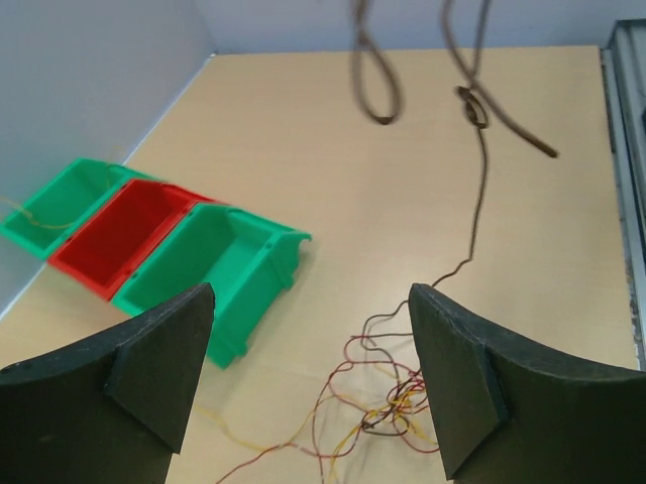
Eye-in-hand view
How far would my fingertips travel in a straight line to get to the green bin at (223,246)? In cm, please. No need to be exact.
36
